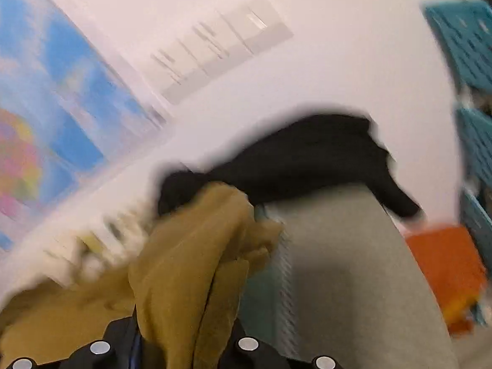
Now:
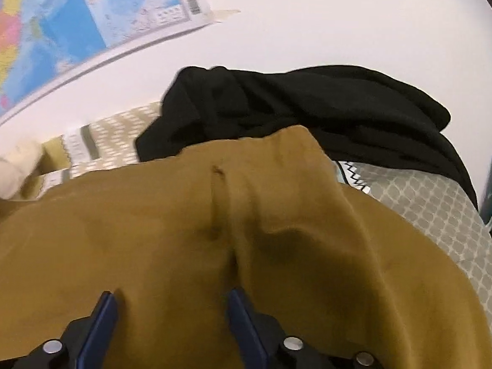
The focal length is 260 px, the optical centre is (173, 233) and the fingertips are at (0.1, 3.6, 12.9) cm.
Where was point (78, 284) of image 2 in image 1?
[114, 315]
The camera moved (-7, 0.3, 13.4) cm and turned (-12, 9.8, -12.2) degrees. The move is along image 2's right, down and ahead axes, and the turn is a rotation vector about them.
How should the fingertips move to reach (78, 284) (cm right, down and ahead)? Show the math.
In image 1: (114, 315)
Lens distortion: too large to triangulate
Depth ~ 13.6 cm
Right of the camera ~ -5.3 cm
Down from the camera ~ 2.9 cm
From the fingertips = (right, down, depth) - fingertips = (-5.3, 2.9, 13.6) - (0.1, 3.6, 12.9) = (-5.4, -0.7, 0.7) cm
Between the fingers? no
